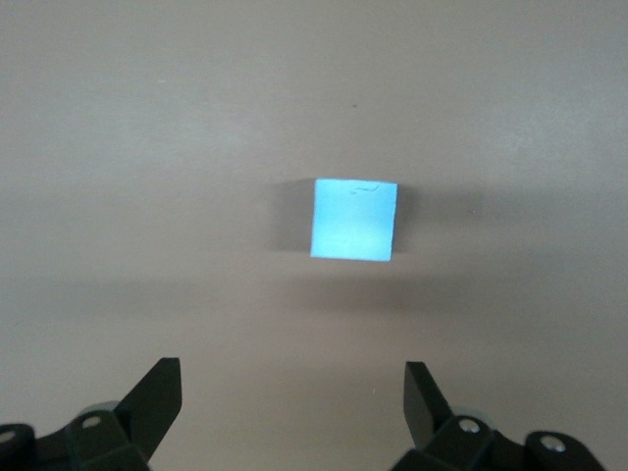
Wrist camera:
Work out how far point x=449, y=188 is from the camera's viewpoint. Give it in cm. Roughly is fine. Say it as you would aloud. thirty-four centimetres
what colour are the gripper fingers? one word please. black
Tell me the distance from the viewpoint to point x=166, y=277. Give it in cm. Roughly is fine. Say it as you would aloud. thirty-five centimetres
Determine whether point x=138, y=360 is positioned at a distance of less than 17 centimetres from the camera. no
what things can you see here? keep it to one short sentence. there's a light blue block on a plain greyish surface, with two gripper fingers at the bottom.
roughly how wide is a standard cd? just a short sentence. a standard cd is about 12 centimetres across.
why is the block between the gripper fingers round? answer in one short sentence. it isn't round, its visible face is roughly square.
